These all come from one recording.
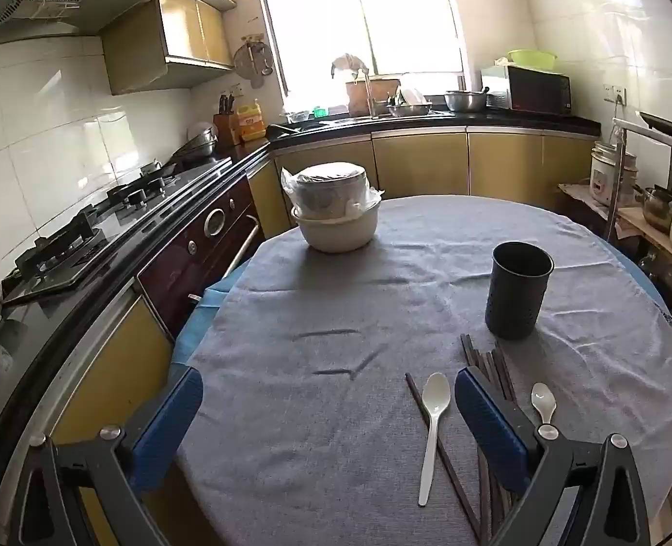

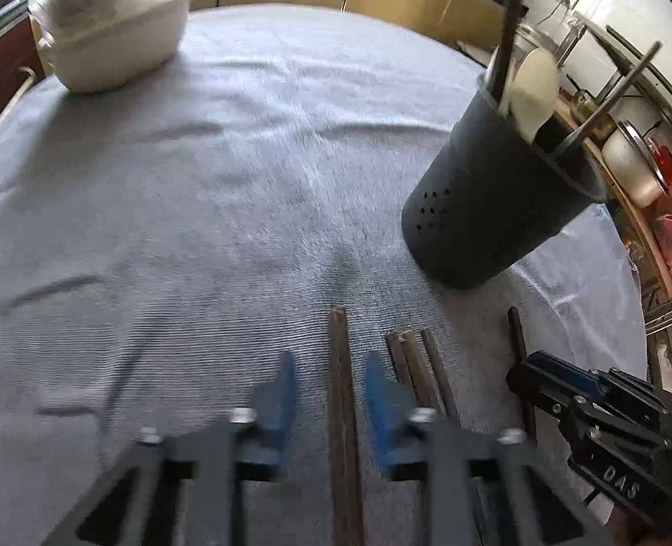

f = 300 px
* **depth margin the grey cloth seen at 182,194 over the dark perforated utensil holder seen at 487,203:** 1.7 inches
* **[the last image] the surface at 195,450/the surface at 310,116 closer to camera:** the surface at 195,450
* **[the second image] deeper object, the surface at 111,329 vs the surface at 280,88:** the surface at 280,88
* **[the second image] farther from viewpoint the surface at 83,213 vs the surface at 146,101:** the surface at 146,101
